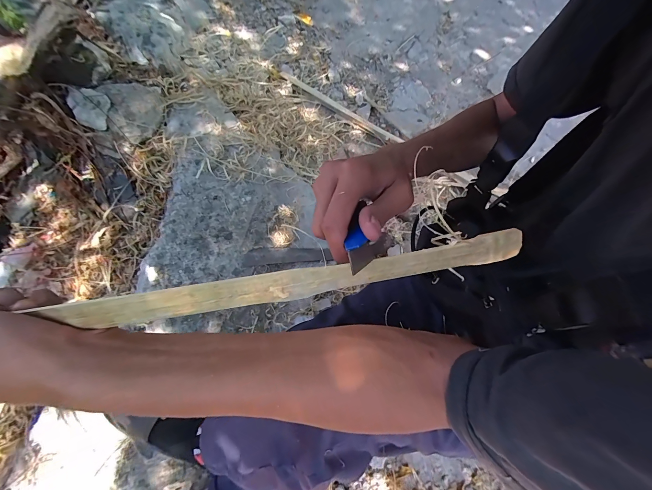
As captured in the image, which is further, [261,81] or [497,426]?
[261,81]

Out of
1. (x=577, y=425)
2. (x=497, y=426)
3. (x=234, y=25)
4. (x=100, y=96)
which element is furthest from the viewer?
(x=234, y=25)

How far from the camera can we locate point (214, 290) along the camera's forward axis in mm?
194

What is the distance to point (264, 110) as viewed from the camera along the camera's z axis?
100.4cm

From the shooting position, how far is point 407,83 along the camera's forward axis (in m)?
1.226

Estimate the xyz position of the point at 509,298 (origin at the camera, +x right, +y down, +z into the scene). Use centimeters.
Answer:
(19.6, 5.7, 30.7)

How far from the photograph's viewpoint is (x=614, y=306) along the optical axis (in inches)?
8.21

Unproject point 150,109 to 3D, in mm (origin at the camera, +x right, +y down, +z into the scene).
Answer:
(-574, -443, 936)

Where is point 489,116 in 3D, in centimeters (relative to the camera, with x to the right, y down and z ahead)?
(23.4, -18.4, 41.1)

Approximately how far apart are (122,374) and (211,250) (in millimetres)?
604

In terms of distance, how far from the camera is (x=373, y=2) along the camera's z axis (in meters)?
1.490

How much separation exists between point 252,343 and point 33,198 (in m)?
1.289

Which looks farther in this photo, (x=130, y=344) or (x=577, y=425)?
(x=130, y=344)

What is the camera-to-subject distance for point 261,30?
1.265m

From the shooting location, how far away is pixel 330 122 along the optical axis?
1.063 m

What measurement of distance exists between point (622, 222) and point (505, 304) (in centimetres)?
12.0

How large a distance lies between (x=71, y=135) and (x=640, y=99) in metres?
1.230

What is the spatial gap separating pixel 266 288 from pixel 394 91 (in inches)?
49.58

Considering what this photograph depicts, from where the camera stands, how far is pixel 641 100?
220mm

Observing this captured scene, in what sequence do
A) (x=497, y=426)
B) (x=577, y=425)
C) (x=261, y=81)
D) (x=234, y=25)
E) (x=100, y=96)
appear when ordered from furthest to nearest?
(x=234, y=25) → (x=261, y=81) → (x=100, y=96) → (x=497, y=426) → (x=577, y=425)

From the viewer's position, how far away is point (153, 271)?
0.710m

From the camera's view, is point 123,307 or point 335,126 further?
point 335,126

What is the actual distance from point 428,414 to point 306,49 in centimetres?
145.7
